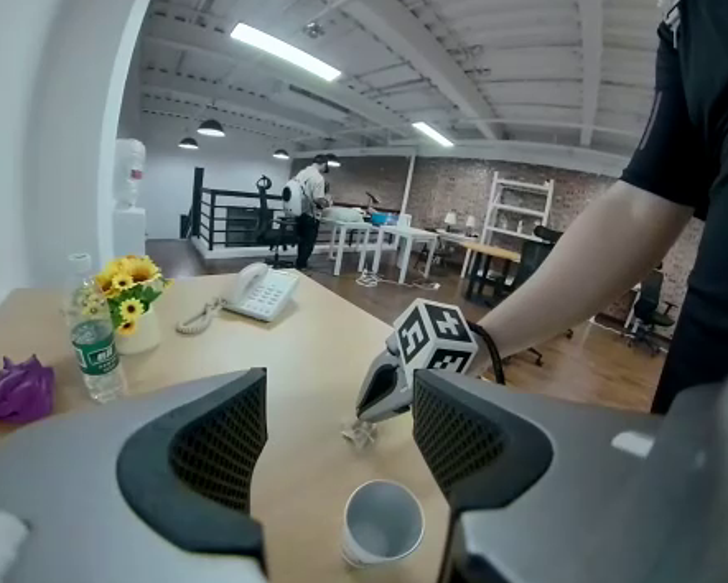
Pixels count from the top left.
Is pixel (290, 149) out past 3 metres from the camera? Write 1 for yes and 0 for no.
1
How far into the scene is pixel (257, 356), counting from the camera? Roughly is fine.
The depth of pixel (257, 356) is 0.5 metres.
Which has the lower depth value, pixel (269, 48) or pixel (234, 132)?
When pixel (269, 48) and pixel (234, 132) are compared by distance to the camera, the closer is pixel (269, 48).
